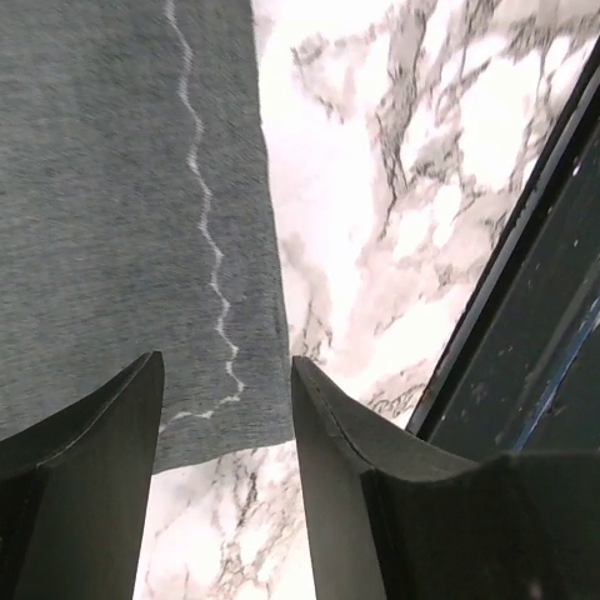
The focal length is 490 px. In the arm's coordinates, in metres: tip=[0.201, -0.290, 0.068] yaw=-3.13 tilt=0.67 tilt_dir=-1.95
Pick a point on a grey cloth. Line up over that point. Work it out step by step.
Grey cloth: pixel (25, 246)
Where the gripper would land: (195, 325)
Gap right in the image ≈ -0.057 m
Gap up in the image ≈ 0.034 m
Image right, in the arm's axes = (cos(yaw), sin(yaw)) = (cos(-3.13), sin(-3.13)) = (-1.000, -0.012)
Image up, in the arm's axes = (-sin(yaw), cos(yaw)) = (0.012, -1.000)
Move = gap right × image right + gap up × image up = -0.057 × (-1.000, -0.012) + 0.034 × (0.012, -1.000) = (0.057, -0.033) m
New position = tip + move = (0.201, -0.290) + (0.057, -0.033) = (0.258, -0.323) m
Distance to move = √(0.057² + (-0.033)²) = 0.066 m
Lined up to begin with (within 0.02 m)? 0.066 ≥ 0.02, so no
